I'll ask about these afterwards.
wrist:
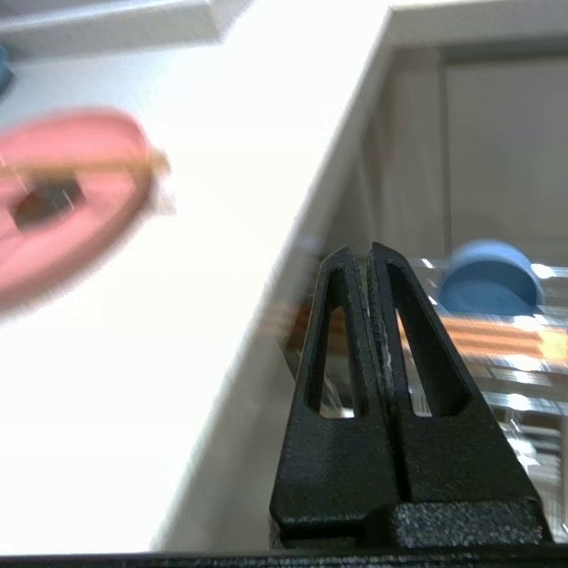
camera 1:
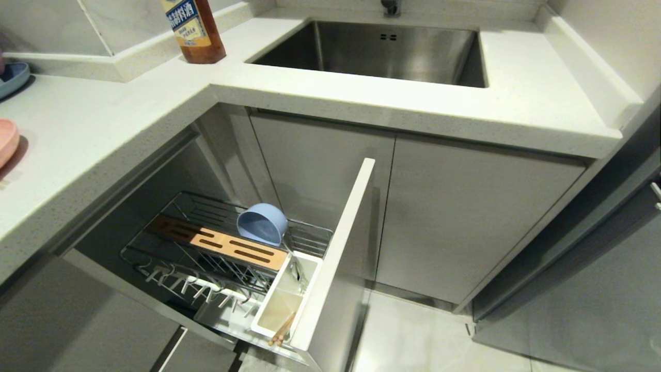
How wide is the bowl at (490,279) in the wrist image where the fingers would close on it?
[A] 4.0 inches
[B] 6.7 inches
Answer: A
